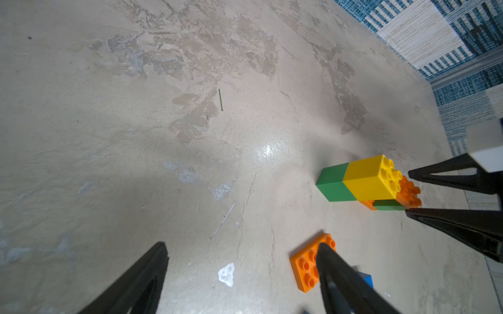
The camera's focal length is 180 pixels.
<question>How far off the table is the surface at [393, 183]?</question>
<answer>78mm</answer>
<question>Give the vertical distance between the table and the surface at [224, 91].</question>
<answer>0mm</answer>
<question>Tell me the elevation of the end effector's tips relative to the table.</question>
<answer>75mm</answer>
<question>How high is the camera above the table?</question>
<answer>170mm</answer>
